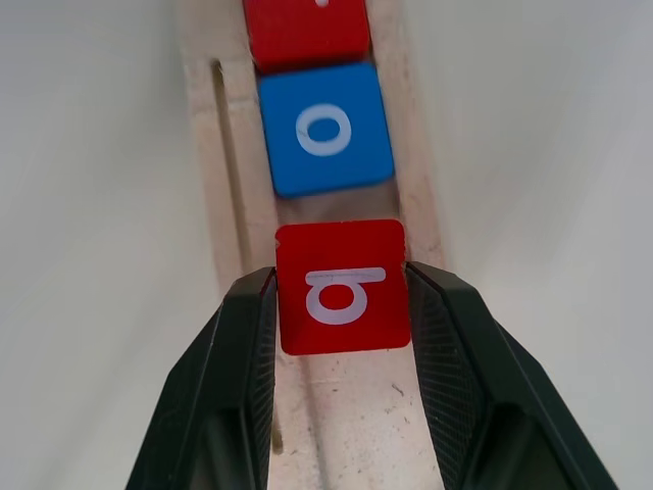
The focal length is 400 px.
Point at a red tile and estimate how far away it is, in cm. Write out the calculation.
Position in the image: (343, 290)
Edges: (338, 223), (346, 350)
Apparent size = √((346 − 338)² + (350 − 223)²) = 127 px
Real size ≈ 3.1 cm
Distance from the camera = focal length × real size / apparent size = 400 × 3.1 / 127 = 9.8 cm
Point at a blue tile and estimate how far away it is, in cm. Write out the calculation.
Position in the image: (328, 140)
Edges: (316, 69), (336, 189)
Apparent size = √((336 − 316)² + (189 − 69)²) = 122 px
Real size ≈ 3.2 cm
Distance from the camera = focal length × real size / apparent size = 400 × 3.2 / 122 = 10.5 cm
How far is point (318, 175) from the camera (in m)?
0.106
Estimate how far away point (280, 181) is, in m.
0.106
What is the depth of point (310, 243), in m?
0.096
